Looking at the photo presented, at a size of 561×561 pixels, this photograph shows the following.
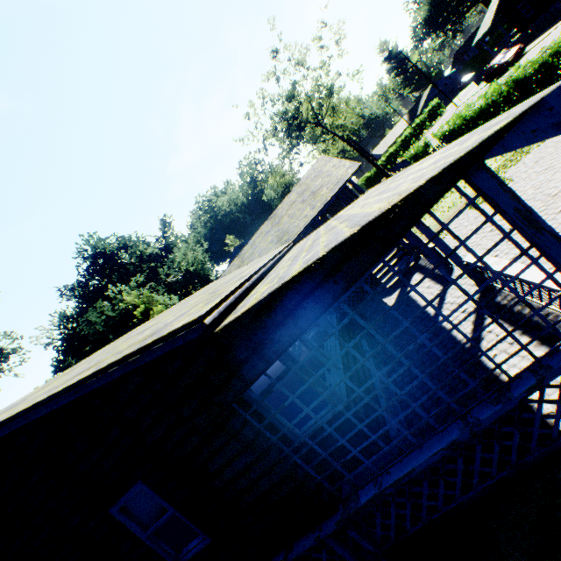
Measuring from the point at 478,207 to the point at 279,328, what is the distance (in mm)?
2589

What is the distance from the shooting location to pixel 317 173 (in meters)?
15.5

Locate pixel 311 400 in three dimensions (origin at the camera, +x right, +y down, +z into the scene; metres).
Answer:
(0.88, 3.37, 7.89)

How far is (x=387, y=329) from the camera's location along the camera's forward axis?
9.60 metres

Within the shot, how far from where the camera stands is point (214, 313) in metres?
3.53

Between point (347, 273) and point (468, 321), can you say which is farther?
point (468, 321)

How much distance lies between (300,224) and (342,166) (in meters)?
3.41

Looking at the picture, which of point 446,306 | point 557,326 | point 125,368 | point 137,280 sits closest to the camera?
point 125,368

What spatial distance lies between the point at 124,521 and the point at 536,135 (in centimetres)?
798

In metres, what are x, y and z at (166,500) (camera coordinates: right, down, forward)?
(-1.90, 3.67, 4.66)

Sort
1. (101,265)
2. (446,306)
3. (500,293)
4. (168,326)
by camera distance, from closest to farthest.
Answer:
(168,326)
(500,293)
(446,306)
(101,265)

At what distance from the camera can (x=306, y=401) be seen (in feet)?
26.5

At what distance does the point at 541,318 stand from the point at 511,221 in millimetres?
1216

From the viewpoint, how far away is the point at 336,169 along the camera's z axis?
13602 millimetres

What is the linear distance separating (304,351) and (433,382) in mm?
6113

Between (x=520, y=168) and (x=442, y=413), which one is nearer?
(x=442, y=413)

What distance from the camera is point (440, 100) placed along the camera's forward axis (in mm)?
62688

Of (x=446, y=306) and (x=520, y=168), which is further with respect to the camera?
(x=520, y=168)

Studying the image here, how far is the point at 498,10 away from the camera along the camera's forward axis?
32688 mm

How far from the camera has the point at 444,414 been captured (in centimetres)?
531

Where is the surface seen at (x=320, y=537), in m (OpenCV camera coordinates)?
(0.60, 3.88, 4.23)

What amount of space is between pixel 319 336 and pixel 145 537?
5.71m

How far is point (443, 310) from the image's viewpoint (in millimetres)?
7746
